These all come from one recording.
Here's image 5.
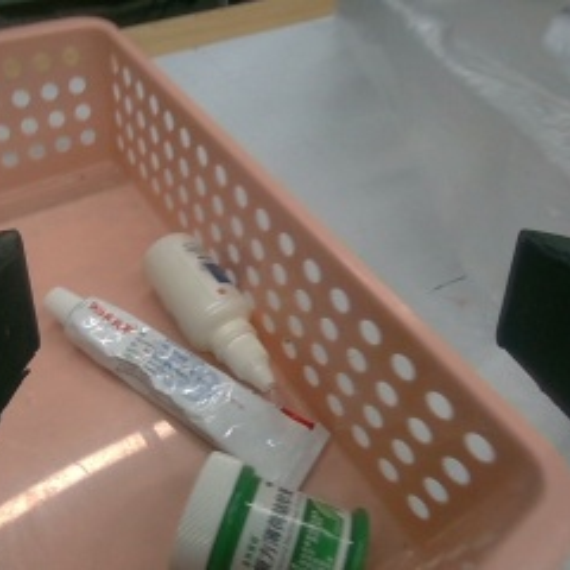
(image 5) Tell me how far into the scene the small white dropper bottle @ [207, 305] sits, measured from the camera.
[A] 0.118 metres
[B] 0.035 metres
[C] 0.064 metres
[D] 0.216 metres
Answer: D
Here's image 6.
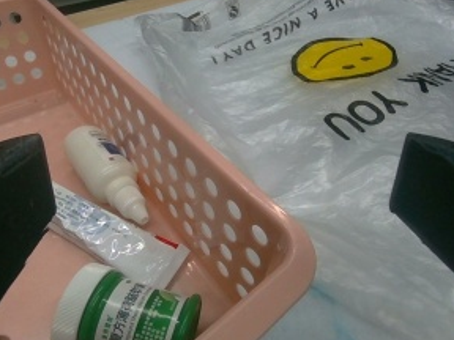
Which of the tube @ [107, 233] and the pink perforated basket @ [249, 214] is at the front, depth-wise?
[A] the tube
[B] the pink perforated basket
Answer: B
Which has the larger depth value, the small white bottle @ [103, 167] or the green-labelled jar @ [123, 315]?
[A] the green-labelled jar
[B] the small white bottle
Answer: B
